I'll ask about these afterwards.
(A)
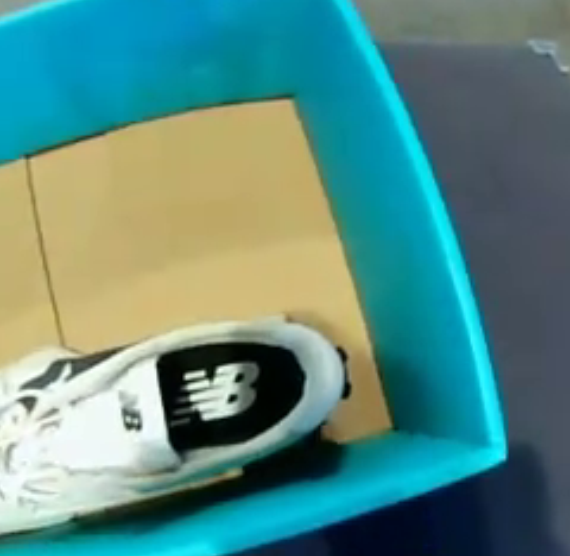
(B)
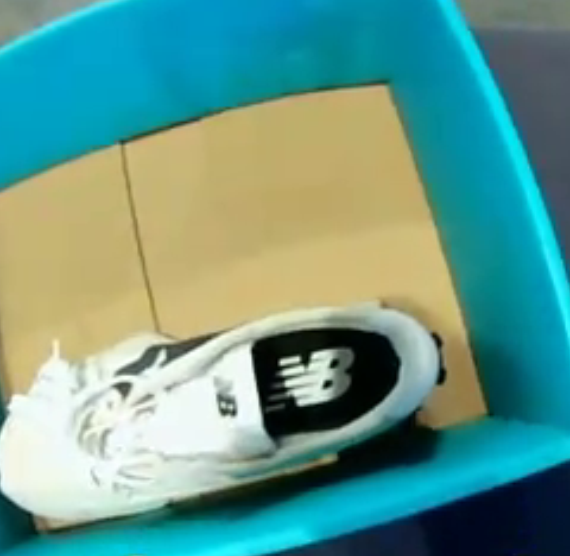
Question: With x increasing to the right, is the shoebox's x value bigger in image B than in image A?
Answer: yes

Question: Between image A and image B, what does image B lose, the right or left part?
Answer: right

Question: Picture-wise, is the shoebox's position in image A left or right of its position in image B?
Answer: left

